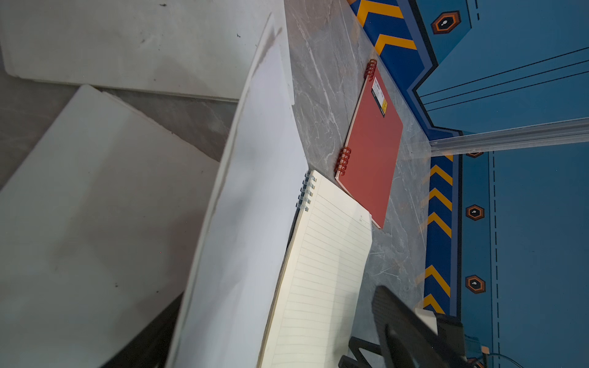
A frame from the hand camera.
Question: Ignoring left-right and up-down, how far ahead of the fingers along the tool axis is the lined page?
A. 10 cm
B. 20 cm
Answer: A.

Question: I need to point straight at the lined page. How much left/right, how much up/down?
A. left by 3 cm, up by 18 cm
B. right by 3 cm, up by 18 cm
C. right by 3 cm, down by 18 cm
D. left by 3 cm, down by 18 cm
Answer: C.

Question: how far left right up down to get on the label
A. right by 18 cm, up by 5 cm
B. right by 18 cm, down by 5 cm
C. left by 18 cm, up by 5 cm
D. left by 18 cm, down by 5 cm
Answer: A.

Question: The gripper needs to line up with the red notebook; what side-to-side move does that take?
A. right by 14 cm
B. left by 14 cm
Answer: A.

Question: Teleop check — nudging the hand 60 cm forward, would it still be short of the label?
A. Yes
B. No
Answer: B.

